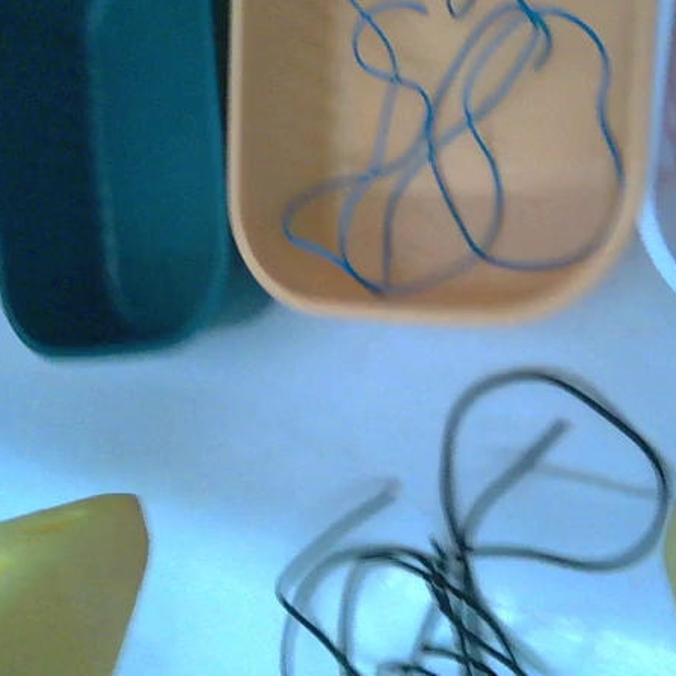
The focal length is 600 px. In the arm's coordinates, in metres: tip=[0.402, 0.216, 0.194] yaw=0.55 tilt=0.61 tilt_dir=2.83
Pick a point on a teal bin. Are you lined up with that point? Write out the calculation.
Teal bin: pixel (97, 61)
Going straight down, the gripper lands at: (575, 388)
Offset right in the picture ≈ -0.287 m
Offset up in the picture ≈ 0.186 m
Picture right, in the arm's axes = (cos(yaw), sin(yaw)) = (cos(0.55), sin(0.55)) = (0.853, 0.523)
Picture up, in the arm's axes = (-sin(yaw), cos(yaw)) = (-0.523, 0.853)
Move = offset right * picture right + offset up * picture up = -0.287 * (0.853, 0.523) + 0.186 * (-0.523, 0.853) = (-0.342, 0.009) m
Target = tip + move = (0.402, 0.216) + (-0.342, 0.009) = (0.060, 0.225) m
Length of the move = sqrt((-0.342)^2 + 0.009^2) = 0.342 m
Lined up (within 0.02 m)? 0.342 >= 0.02, so no
